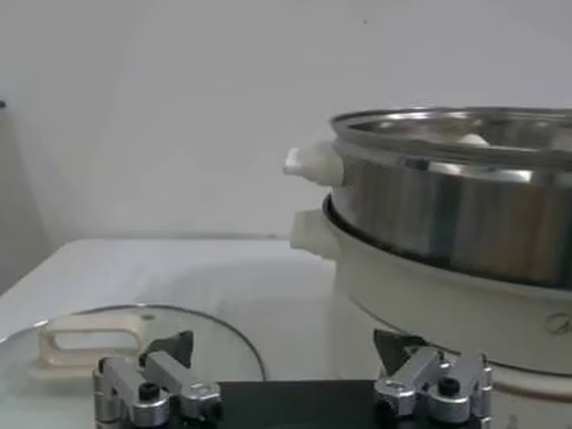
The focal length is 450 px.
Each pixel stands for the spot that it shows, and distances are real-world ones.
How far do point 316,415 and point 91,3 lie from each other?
2.177 feet

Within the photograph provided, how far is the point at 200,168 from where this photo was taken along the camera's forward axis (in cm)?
70.2

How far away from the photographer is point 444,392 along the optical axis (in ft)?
0.522

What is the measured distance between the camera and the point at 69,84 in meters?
0.662

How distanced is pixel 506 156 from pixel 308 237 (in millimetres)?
171

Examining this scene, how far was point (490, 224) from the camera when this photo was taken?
246 millimetres

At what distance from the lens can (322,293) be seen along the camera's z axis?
558 millimetres

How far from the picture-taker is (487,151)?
0.239 meters

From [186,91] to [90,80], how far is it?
14.4 cm

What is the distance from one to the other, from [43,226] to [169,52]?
354 mm

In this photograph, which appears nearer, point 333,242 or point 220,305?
point 333,242

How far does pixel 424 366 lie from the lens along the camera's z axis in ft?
0.571

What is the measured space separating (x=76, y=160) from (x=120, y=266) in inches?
7.75

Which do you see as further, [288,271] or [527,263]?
[288,271]

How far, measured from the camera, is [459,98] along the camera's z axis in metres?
0.670

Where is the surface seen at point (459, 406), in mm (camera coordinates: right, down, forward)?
(59, 65, 153)

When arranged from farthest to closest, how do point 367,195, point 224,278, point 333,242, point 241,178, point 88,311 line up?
point 241,178
point 224,278
point 88,311
point 333,242
point 367,195

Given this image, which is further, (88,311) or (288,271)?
(288,271)

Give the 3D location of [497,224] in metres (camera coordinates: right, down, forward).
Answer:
(0.111, 0.006, 0.244)

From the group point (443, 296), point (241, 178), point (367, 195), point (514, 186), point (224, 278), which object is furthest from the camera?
point (241, 178)

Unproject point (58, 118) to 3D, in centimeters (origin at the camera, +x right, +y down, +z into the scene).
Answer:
(-34.9, -14.6, 67.7)

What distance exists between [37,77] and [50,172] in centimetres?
14.4

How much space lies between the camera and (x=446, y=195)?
256 mm
